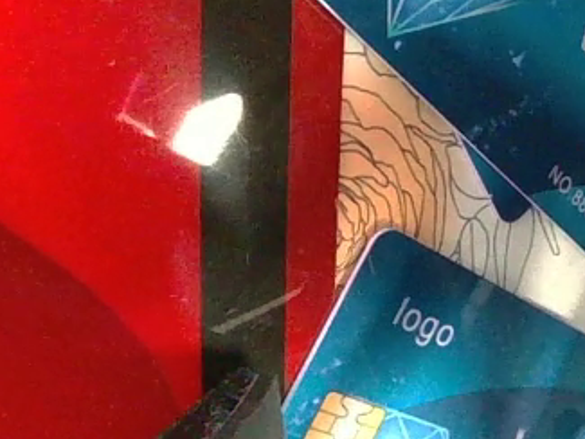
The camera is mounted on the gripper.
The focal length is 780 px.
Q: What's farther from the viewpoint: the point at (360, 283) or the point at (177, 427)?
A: The point at (360, 283).
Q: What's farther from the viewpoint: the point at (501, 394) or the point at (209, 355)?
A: The point at (501, 394).
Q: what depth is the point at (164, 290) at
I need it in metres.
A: 0.094 m.
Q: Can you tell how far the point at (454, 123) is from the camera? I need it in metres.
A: 0.105 m.
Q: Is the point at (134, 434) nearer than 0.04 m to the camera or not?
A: No.
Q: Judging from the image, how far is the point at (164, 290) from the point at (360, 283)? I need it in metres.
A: 0.026 m.
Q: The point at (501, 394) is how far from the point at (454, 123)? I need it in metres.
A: 0.046 m.
